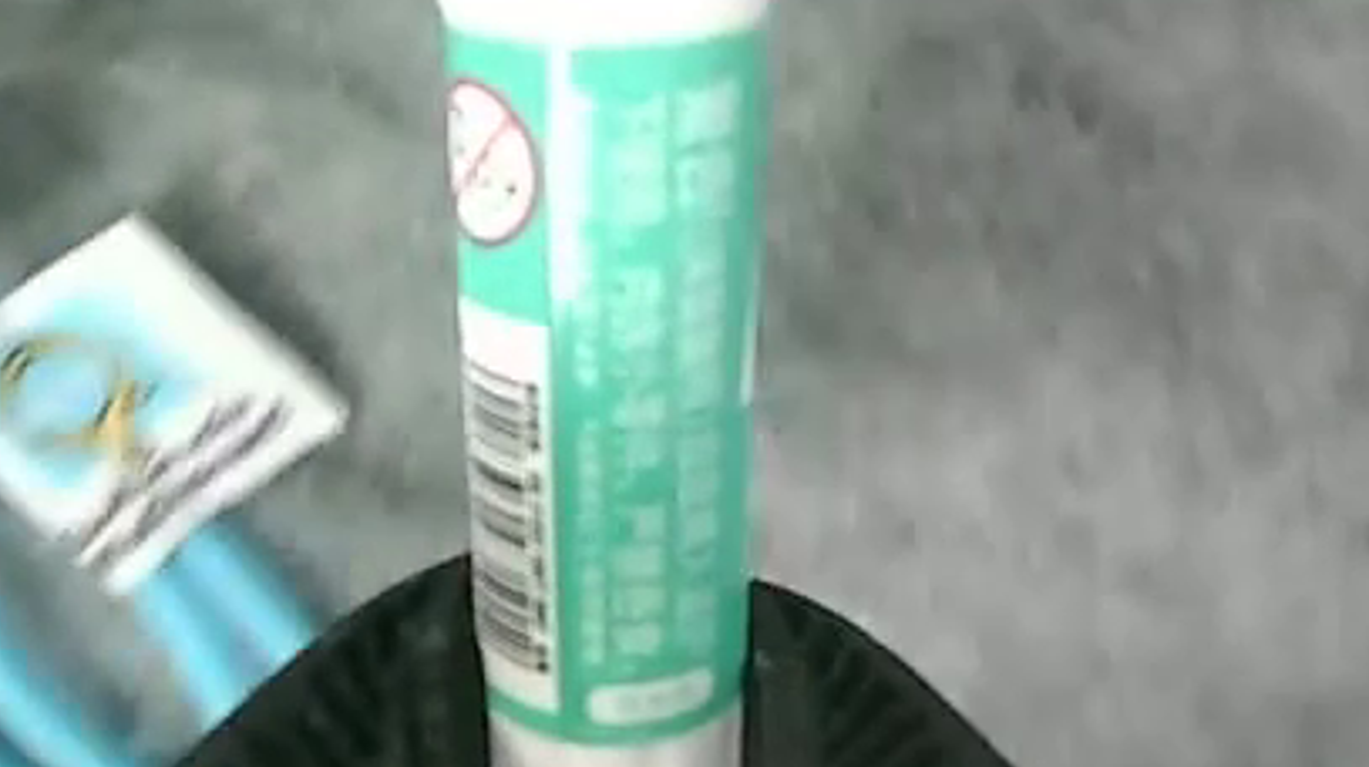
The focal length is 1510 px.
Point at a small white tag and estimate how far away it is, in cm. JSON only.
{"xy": [122, 442], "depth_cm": 14.9}
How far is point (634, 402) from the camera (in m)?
0.101
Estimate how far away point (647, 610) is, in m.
0.109
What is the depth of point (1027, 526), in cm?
16.1
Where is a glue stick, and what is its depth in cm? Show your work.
Location: (600, 216)
Edges: (459, 243), (758, 243)
Size in pixels = 758 − 459 = 299 px
True size ≈ 2.0 cm
Depth = focal length × true size / size in pixels = 1510 × 2.0 / 299 = 10.1 cm
